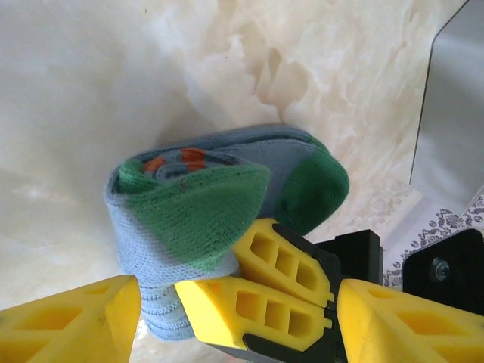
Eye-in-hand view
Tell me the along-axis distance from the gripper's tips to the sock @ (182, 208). 0.4 in
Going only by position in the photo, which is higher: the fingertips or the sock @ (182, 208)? the sock @ (182, 208)
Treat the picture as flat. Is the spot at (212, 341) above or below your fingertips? below
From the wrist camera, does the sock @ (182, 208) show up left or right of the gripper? left
